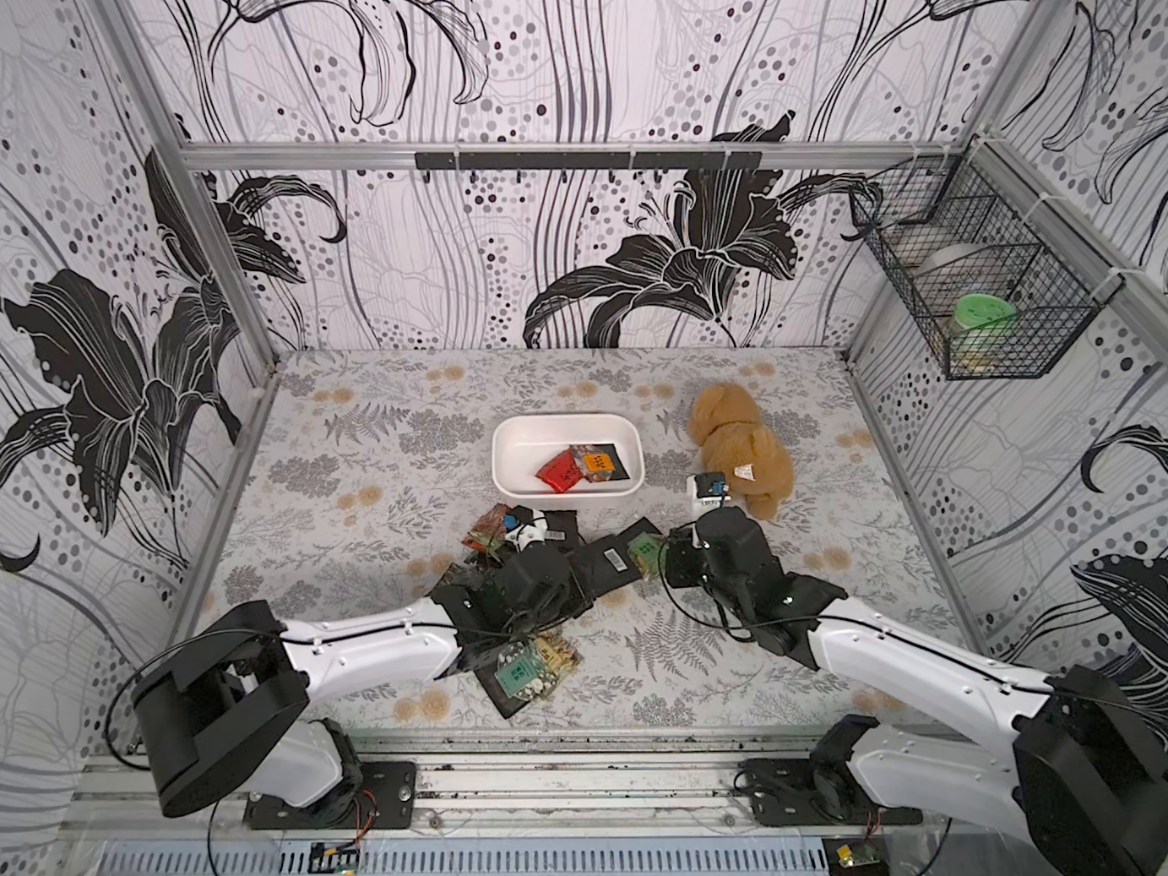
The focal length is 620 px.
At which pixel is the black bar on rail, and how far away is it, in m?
(708, 161), 0.925 m
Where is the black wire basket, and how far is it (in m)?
(991, 275), 0.811 m
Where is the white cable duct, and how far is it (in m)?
(127, 862), 0.719 m
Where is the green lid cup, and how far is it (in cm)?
(980, 329), 72.9 cm
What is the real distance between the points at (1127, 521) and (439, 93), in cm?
101.6
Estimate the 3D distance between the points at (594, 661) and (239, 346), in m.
0.860
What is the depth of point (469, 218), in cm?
104.6
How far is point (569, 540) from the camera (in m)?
0.956
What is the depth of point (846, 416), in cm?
113.9
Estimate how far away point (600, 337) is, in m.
1.258
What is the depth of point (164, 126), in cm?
88.1
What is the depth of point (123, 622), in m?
0.850
